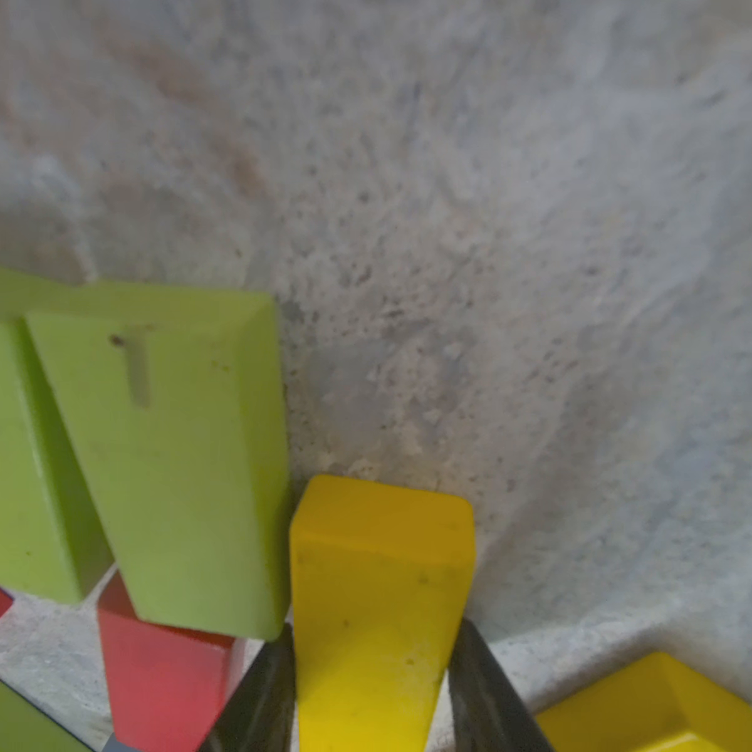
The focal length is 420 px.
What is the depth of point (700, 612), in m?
0.081
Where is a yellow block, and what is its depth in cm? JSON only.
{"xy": [380, 541], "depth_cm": 6.8}
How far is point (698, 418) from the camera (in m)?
0.063
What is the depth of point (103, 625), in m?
0.089
